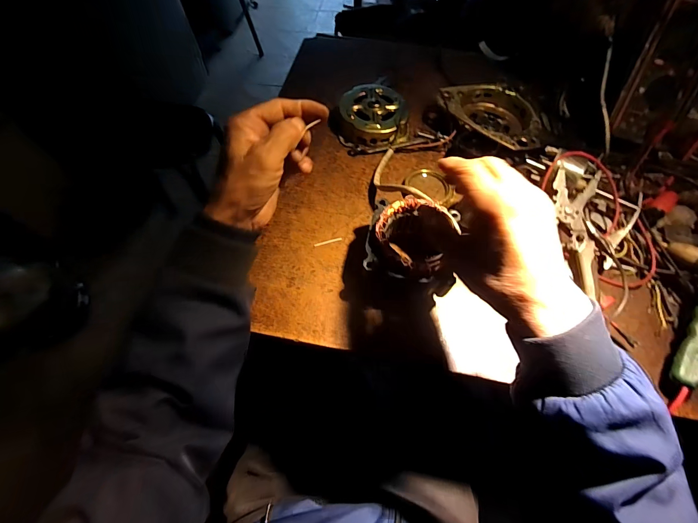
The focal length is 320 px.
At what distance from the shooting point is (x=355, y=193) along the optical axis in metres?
0.463

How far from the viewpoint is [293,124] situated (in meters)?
0.288

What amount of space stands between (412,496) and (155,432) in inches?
17.61

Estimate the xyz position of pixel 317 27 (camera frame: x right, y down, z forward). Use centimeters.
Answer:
(-22.3, -167.0, 227.7)

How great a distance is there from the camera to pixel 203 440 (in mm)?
306

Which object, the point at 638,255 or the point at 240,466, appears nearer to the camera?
the point at 638,255

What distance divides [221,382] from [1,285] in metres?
1.216

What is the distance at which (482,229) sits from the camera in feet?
0.748

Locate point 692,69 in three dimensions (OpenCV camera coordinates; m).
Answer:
(0.482, -0.269, 0.448)

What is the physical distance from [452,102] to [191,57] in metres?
1.829

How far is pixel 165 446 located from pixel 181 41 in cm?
203.5

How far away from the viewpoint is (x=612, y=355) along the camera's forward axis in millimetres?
229

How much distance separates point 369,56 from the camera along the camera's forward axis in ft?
1.980

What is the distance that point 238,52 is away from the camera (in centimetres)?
206.0

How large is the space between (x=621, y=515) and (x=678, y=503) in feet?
0.141

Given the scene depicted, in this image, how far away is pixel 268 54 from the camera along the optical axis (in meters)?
2.053

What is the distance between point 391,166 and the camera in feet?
1.603

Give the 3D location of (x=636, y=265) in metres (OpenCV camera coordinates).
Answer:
(0.372, 0.005, 0.413)

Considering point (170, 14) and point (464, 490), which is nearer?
point (464, 490)

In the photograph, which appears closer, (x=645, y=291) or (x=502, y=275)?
(x=502, y=275)

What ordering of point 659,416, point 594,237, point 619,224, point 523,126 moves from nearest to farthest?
1. point 659,416
2. point 594,237
3. point 619,224
4. point 523,126

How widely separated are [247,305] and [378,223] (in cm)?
16.4

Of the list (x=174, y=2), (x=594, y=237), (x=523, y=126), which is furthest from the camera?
(x=174, y=2)
